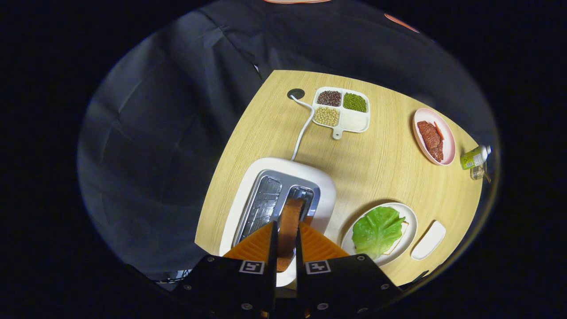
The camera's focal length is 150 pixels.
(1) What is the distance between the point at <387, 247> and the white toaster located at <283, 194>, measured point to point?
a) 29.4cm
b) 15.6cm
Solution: a
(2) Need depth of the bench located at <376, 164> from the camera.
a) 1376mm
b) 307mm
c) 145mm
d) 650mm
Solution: b
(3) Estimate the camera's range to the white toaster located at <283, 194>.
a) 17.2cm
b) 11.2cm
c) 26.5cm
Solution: a
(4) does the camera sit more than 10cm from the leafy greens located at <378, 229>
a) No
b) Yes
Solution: b
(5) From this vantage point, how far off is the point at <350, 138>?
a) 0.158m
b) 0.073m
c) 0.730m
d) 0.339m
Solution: d
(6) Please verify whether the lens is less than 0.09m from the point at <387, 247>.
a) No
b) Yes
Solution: a
